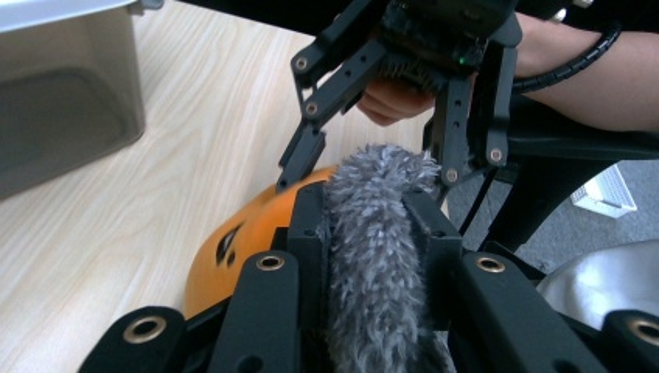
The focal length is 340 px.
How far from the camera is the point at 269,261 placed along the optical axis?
2.91 inches

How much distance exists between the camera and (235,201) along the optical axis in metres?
0.27

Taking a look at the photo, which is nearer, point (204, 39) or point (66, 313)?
point (66, 313)

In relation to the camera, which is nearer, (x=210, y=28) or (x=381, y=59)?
(x=381, y=59)

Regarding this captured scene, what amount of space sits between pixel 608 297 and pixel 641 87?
187 mm

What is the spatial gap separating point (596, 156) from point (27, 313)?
487 millimetres

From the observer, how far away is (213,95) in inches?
13.17

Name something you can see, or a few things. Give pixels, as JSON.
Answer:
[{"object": "orange toy", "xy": [233, 249]}]

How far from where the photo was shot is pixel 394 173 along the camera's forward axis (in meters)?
0.10

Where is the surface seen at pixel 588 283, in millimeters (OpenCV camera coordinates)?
(245, 92, 317)

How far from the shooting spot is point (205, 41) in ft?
1.26

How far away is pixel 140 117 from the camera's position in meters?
0.27

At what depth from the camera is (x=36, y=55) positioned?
17.4 centimetres

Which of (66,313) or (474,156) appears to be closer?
(474,156)

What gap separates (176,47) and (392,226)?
377 mm

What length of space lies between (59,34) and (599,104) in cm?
40.7

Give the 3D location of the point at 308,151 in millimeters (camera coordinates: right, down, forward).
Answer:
(-9, -15, 149)

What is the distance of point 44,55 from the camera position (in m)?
0.18
